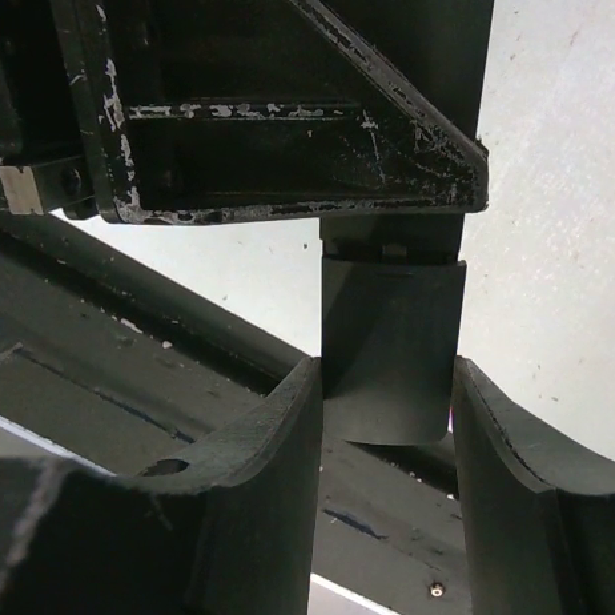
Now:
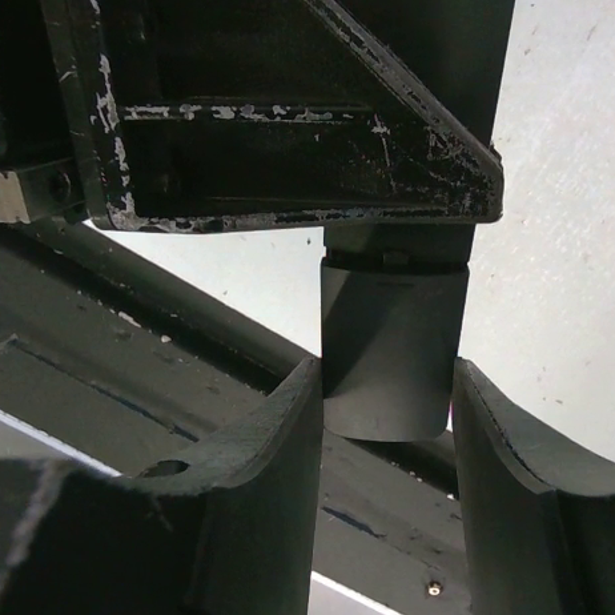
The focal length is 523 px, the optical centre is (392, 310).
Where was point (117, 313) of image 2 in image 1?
[120, 320]
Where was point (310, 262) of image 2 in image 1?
[308, 266]
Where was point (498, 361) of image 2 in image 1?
[493, 360]
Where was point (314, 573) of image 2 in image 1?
[316, 575]
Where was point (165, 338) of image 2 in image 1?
[167, 344]
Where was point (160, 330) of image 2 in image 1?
[161, 336]
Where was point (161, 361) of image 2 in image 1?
[163, 367]
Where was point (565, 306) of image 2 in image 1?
[557, 305]
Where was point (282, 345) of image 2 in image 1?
[281, 349]
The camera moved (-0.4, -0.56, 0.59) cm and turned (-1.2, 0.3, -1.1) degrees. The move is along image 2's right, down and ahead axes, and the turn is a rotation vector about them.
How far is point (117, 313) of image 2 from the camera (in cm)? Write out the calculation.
Match in image 1: (120, 320)
Lens distortion: small
With the camera's turn undone = (120, 320) rotated by (1.2, -0.3, 1.1) degrees = (116, 304)
Shift in y = 304 − 313 = -9 px, too small to triangulate
Depth by eye ≈ 31.5 cm
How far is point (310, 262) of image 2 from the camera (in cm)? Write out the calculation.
Match in image 1: (308, 266)
Lens distortion: small
With the camera's turn undone = (308, 266) rotated by (1.2, -0.3, 1.1) degrees = (306, 253)
Shift in y = 253 − 262 = -9 px, too small to triangulate
Depth by eye ≈ 29.2 cm
